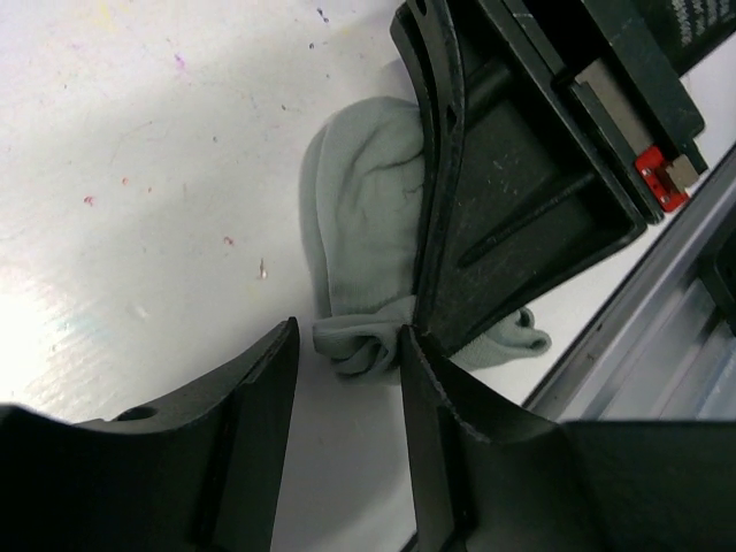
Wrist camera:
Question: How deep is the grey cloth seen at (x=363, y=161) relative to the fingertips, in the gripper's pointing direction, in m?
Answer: 0.064

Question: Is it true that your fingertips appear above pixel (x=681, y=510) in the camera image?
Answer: yes

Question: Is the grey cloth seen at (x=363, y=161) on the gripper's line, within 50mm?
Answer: yes

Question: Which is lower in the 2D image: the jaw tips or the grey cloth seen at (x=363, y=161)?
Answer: the jaw tips

